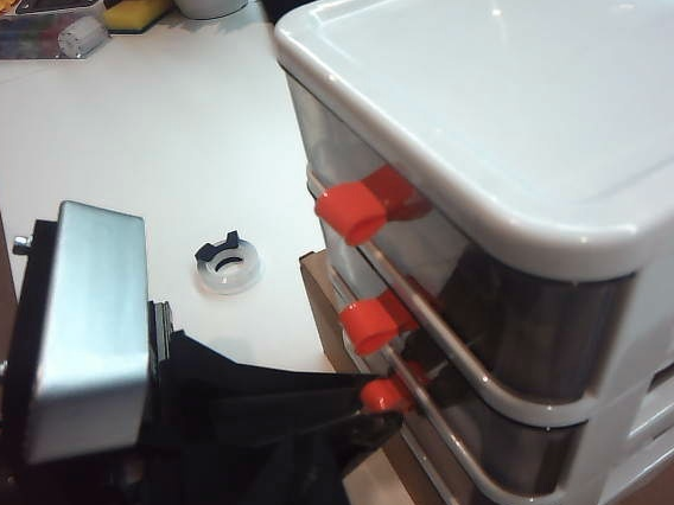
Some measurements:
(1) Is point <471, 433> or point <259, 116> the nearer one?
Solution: point <471, 433>
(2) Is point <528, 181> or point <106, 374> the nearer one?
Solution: point <528, 181>
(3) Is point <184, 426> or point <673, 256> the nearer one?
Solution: point <673, 256>
